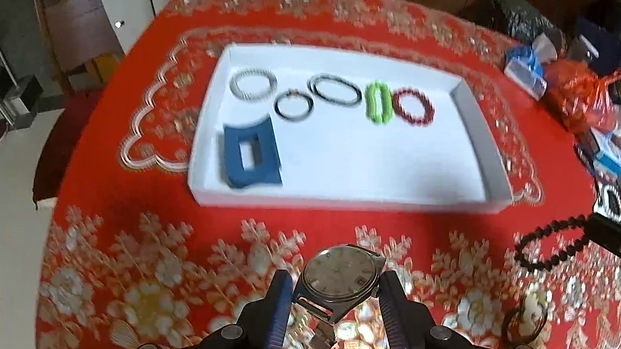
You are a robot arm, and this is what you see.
### Across, is the blue clip at pixel (266, 172) bigger than 0.8 in? Return a boolean.
true

### Check which of the white tray at pixel (338, 159) and the wristwatch at pixel (341, 275) is farther from the camera.
white tray

